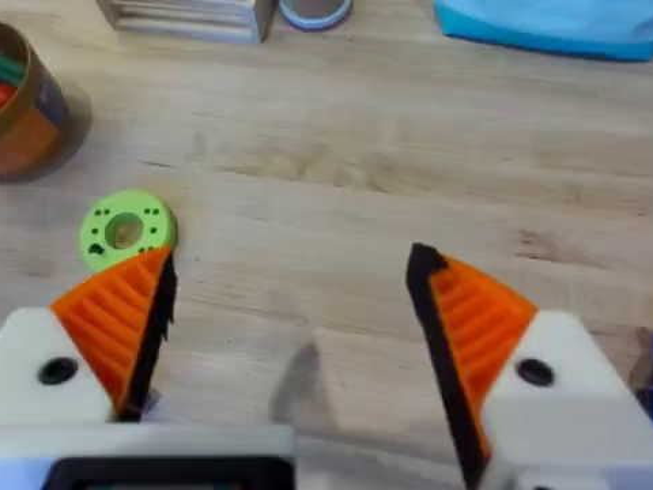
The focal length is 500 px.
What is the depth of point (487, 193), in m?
0.463
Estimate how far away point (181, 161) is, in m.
0.510
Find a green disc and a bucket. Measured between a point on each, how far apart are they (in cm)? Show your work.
Green disc: at (129, 223), depth ~ 48.8 cm
Bucket: at (11, 144), depth ~ 46.5 cm
Gap across the image ~ 12.7 cm
Depth gap = 48.8 - 46.5 = 2.3 cm
Total distance = sqrt(gap across the image**2 + depth gap**2) = sqrt(12.7**2 + 2.3**2) = 12.9 cm
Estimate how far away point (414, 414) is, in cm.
40.3
